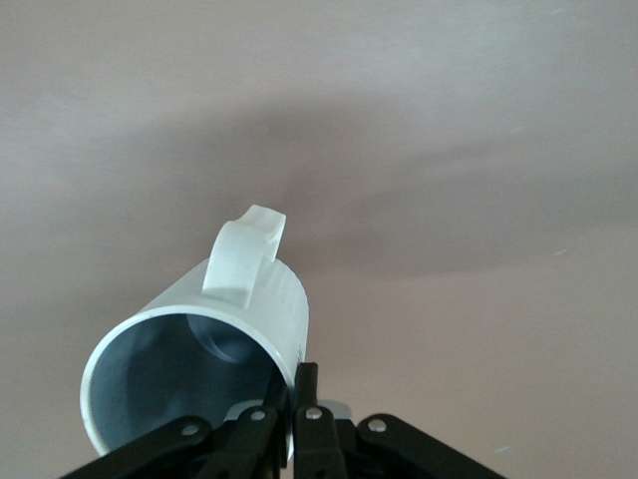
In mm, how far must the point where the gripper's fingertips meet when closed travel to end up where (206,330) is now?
86

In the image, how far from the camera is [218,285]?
14.8 centimetres

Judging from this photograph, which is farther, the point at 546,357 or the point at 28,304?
the point at 28,304

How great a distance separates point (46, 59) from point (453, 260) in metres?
0.37

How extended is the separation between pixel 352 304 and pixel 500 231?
14.4 centimetres

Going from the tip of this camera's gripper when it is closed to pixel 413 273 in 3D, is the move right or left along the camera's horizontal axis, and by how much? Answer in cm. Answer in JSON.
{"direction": "right", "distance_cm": 9.2}

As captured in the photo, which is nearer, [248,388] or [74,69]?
[248,388]

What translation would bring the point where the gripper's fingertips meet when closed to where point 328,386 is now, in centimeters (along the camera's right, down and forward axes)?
(1.8, 9.1, 23.4)

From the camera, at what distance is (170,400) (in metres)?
0.18

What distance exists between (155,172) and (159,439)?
273 mm

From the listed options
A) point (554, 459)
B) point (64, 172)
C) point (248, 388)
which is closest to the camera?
point (248, 388)

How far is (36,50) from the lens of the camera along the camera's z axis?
304mm

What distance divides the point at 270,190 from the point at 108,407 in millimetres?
213

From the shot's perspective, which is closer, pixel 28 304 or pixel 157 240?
pixel 157 240

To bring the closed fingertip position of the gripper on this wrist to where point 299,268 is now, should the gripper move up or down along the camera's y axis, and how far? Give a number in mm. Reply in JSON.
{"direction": "up", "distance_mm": 34}

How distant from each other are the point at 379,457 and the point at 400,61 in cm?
26.4

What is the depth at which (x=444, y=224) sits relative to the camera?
32.3cm

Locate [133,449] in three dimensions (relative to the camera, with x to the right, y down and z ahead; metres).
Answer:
(-0.049, 0.055, 0.100)

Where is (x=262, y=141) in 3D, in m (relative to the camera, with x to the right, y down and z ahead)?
(-0.048, -0.081, 0.313)

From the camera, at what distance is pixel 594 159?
293 millimetres

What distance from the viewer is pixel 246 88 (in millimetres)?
299

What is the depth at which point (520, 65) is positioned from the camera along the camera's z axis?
0.27 metres

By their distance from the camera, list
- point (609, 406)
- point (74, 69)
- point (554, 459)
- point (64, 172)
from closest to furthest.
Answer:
point (74, 69), point (64, 172), point (609, 406), point (554, 459)

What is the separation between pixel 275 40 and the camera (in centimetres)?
28.4

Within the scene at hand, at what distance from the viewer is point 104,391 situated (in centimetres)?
14.6

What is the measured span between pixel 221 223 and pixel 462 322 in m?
0.24

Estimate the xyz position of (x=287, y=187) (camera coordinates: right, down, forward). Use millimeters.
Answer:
(-28, -45, 325)
